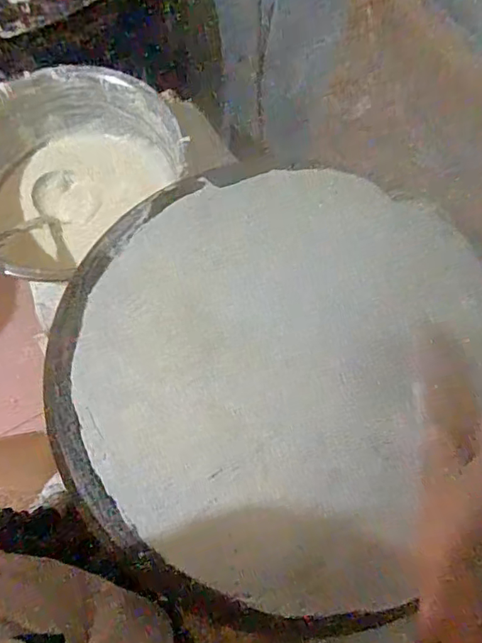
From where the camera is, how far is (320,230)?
60.1 cm

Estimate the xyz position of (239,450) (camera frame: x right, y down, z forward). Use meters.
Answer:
(-0.001, 0.136, 0.508)

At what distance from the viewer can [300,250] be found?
597mm

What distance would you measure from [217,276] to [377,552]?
346 mm

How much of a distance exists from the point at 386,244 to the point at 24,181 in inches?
27.47

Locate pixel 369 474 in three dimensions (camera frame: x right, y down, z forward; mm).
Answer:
(133, 158, 500)

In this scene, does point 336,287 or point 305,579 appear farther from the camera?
point 336,287

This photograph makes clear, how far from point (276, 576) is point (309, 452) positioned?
0.13 metres

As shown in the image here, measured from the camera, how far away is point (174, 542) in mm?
472

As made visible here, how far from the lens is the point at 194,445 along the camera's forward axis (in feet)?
1.68

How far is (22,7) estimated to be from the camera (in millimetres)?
900

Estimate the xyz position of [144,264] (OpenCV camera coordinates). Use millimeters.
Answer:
(-114, -64, 603)

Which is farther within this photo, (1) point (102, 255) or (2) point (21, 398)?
(2) point (21, 398)

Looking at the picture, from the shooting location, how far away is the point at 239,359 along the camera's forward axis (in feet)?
1.80

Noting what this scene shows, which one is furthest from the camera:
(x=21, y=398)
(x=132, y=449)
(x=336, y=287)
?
(x=21, y=398)

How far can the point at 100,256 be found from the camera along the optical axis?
2.019ft

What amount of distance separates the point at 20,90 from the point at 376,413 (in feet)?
2.81

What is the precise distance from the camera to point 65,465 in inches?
19.85

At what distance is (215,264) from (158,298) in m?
0.08

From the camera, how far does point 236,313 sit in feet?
1.89

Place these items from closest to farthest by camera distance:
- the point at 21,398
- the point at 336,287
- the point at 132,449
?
the point at 132,449, the point at 336,287, the point at 21,398

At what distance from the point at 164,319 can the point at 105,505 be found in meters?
0.21
